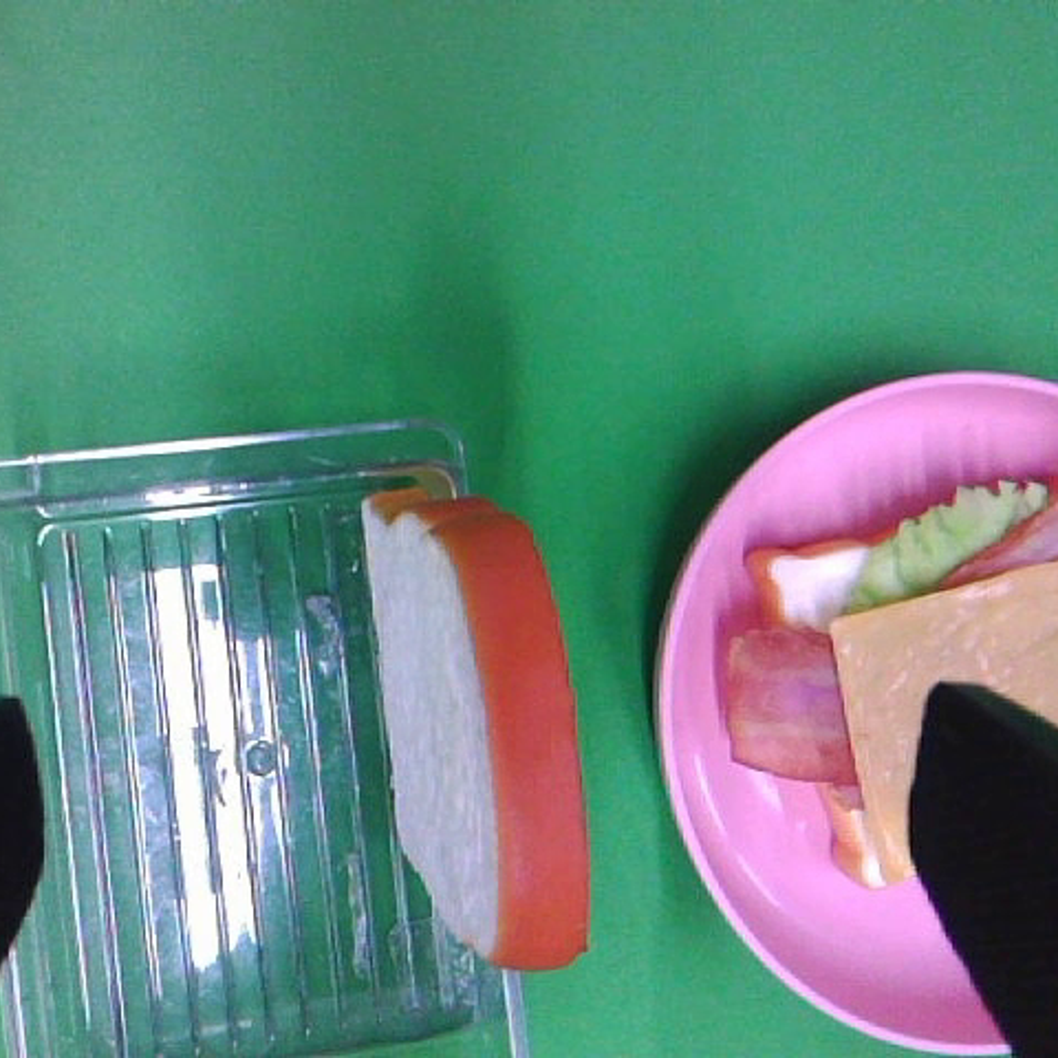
With the cheese square as reference, camera depth of the bread slice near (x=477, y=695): closer.
Looking at the image, the cheese square is positioned relative to the pink plate near (x=865, y=953) in this vertical direction: up.
the depth move for the pink plate near (x=865, y=953) to reach the bread slice, relative to the camera, is closer
To be in the horizontal centre of the wrist-camera image, the bacon strip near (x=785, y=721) would need to be nudged to the left.
The pink plate near (x=865, y=953), when compared with the bread slice in the photo, sits on the right.
Since the cheese square won't move, the bacon strip must go to the right in the image to meet it.
Considering only the image's vertical axis, the way the pink plate near (x=865, y=953) lies from the bread slice is down.
